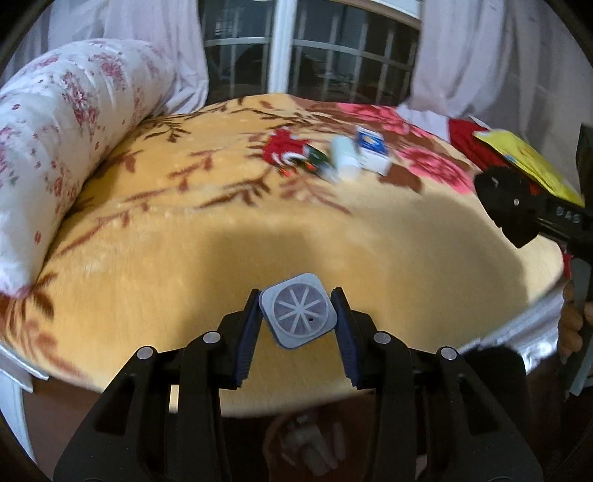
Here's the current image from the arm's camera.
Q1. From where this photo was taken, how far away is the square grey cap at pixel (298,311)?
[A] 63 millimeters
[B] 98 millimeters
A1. B

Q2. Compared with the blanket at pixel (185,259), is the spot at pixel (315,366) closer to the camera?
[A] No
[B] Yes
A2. B

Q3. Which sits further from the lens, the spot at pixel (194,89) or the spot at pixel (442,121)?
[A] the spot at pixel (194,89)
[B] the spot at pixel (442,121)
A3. B

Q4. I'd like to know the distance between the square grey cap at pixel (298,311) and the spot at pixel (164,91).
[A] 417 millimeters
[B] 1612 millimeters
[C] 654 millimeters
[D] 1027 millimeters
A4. C

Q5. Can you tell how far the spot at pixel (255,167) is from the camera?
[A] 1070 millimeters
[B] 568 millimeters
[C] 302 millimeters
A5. C

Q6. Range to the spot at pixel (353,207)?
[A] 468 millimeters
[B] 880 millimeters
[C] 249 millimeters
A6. C

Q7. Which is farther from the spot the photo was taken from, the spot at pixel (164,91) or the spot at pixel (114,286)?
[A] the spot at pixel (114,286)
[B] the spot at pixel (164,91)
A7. B

